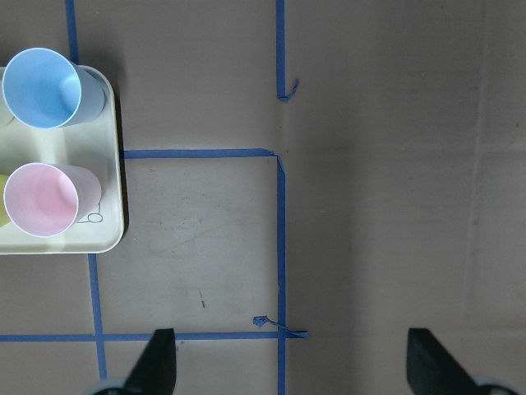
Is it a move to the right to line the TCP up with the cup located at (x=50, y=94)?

no

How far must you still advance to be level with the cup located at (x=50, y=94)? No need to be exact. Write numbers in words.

eleven inches

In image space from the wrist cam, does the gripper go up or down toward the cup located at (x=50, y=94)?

up

